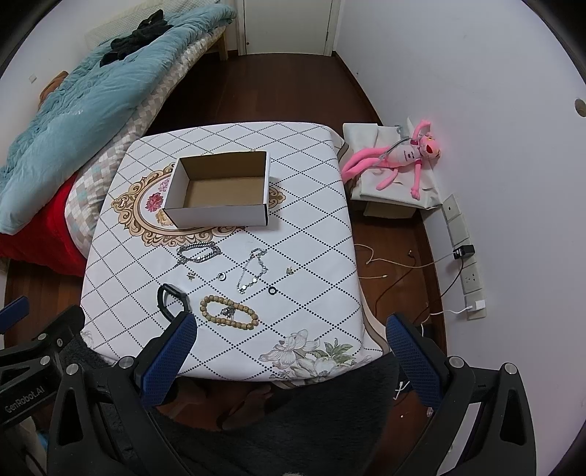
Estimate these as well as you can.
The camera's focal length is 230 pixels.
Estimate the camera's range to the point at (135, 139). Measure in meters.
0.528m.
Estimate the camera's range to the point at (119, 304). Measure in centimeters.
32.6cm.
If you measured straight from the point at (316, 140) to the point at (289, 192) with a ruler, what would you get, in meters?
0.173m.
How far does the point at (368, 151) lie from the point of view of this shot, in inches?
31.1in.
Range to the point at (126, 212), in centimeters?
39.7cm.
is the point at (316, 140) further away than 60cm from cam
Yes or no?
No.
